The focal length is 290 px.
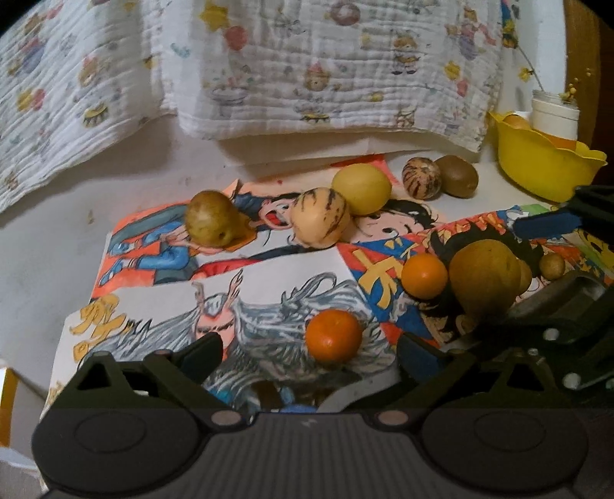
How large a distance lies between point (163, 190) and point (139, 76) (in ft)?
0.490

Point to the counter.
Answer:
[46,245]

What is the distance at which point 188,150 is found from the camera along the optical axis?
297mm

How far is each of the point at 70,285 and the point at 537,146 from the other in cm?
71.9

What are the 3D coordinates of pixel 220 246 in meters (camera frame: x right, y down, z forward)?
(-0.087, -0.019, 0.266)

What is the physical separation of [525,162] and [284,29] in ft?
1.157

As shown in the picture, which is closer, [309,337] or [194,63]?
[309,337]

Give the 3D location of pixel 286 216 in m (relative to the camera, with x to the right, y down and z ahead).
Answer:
(-0.025, -0.054, 0.305)

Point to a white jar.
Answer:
(554, 116)

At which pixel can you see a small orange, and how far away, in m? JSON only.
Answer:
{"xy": [334, 336], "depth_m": 0.155}

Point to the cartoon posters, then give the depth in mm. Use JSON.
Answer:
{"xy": [268, 303], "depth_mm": 204}

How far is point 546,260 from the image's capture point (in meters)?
0.193

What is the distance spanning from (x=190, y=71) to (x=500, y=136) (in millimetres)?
416

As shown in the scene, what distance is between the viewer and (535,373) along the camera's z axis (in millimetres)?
66

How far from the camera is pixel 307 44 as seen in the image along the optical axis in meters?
0.232

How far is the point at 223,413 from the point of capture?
0.060m

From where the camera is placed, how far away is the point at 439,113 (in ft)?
1.042

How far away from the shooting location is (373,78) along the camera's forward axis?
0.276 metres

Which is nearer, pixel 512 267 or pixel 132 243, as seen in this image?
pixel 512 267

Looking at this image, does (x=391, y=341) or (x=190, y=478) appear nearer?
(x=190, y=478)

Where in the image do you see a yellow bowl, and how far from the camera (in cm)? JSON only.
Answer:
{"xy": [541, 169], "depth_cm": 27.7}

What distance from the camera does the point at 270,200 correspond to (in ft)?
1.085
